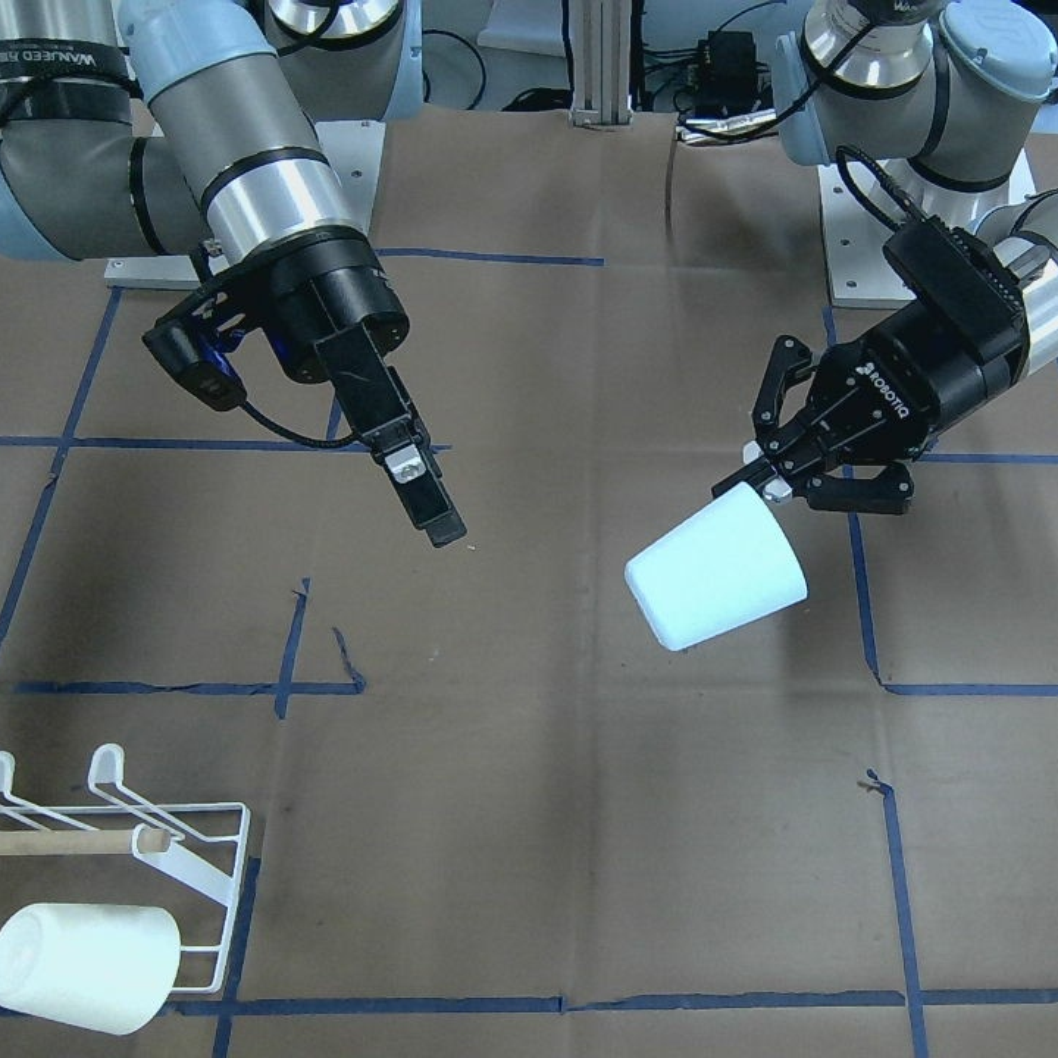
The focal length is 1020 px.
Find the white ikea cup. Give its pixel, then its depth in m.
(109, 969), 0.608 m
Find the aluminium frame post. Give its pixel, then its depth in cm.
(601, 27), 109.0 cm
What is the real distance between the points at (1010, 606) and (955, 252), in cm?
46.6
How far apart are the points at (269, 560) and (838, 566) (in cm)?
50.6
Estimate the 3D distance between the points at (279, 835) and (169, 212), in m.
0.45
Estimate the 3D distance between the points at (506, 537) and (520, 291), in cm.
29.2
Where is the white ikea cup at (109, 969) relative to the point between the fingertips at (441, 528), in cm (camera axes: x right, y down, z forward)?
-20.5, 26.1, 3.3
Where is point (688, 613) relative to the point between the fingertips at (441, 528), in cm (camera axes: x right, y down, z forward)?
13.8, 4.6, -1.9
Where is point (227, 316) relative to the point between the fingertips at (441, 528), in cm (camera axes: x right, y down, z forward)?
-11.8, -11.8, -0.6
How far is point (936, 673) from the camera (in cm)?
87.1
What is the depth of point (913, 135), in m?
0.96
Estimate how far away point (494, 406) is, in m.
0.99
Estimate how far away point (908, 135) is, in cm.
95.8
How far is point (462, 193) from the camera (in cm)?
113.7
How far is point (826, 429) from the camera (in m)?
0.59
